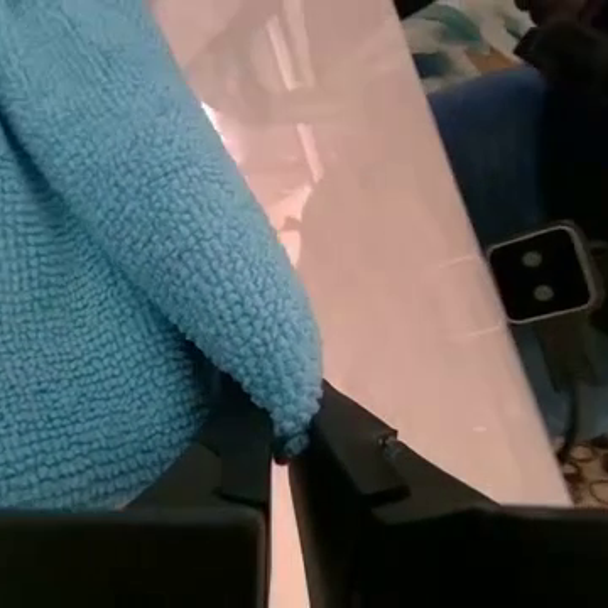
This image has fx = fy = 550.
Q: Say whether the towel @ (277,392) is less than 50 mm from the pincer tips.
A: yep
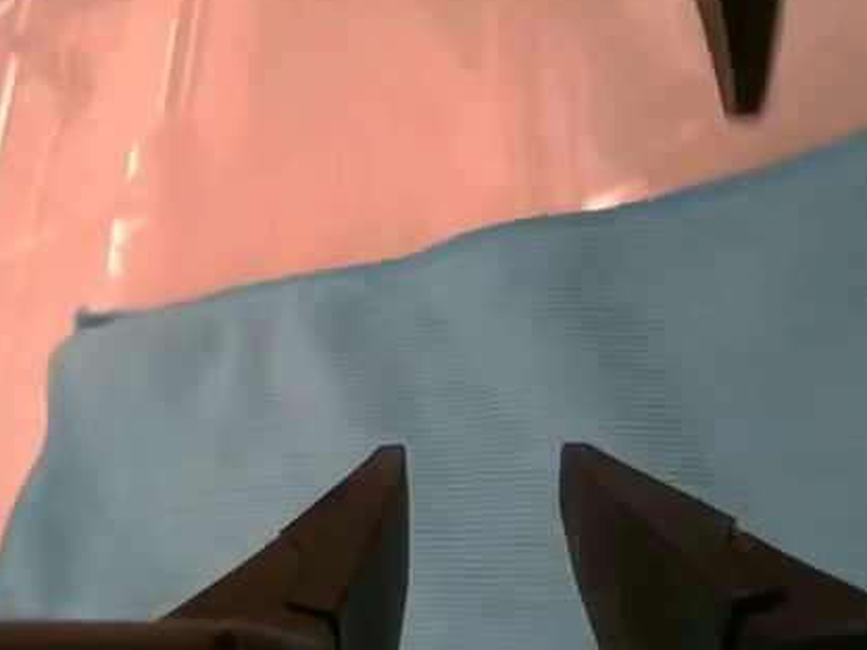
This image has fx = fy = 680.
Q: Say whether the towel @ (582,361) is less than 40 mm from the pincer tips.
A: nope
